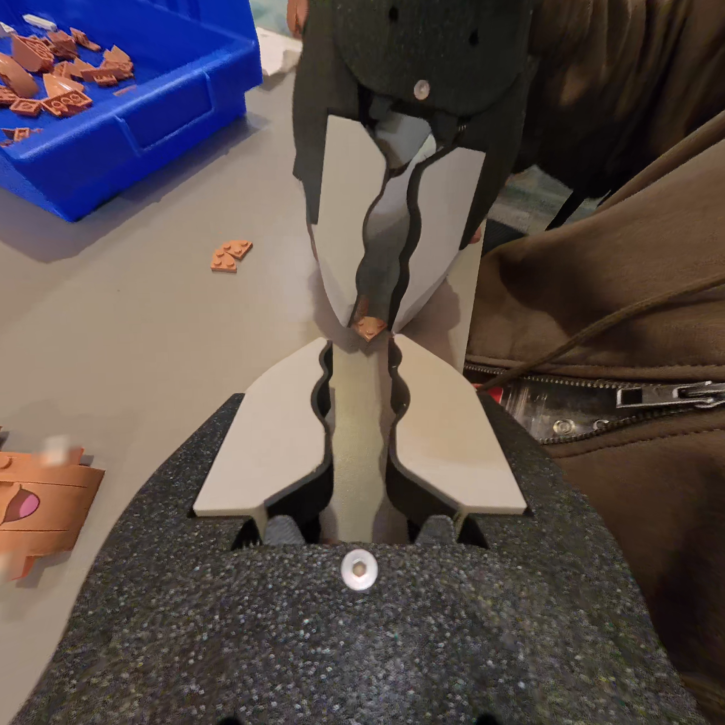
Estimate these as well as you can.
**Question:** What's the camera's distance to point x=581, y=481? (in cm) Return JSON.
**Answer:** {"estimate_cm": 13.2}

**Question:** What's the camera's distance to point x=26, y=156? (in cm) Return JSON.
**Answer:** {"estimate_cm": 15.7}

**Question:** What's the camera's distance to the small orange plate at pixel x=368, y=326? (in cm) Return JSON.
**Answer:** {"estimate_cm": 17.8}

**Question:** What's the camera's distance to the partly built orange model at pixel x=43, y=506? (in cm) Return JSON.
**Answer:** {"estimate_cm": 11.7}

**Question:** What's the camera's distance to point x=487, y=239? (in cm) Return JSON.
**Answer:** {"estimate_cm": 39.0}

